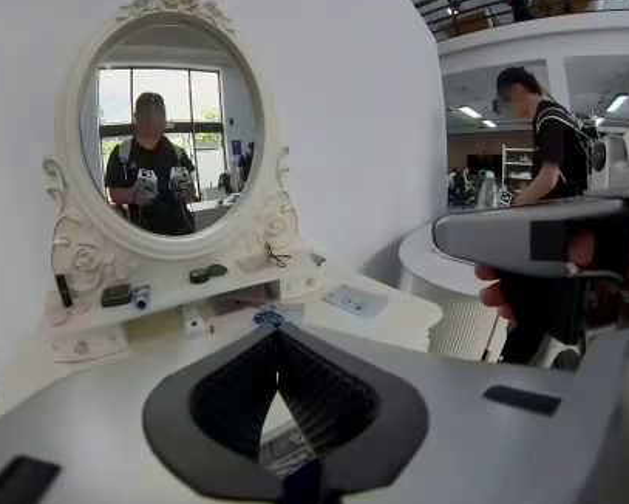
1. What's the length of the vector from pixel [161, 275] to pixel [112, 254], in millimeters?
128
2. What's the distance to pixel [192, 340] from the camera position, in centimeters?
45
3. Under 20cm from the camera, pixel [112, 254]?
no
